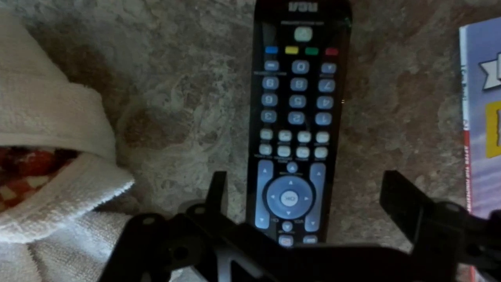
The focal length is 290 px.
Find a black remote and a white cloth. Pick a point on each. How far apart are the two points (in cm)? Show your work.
Black remote: at (301, 28), depth: about 12.1 cm
White cloth: at (65, 125), depth: about 13.2 cm
Offset across the image: about 11.4 cm
Depth offset = 13.2 - 12.1 = 1.1 cm
Straight-line distance = sqrt(offset across the image^2 + depth offset^2) = sqrt(11.4^2 + 1.1^2) = 11.5 cm
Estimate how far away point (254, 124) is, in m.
0.13
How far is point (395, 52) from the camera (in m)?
0.16
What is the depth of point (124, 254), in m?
0.09
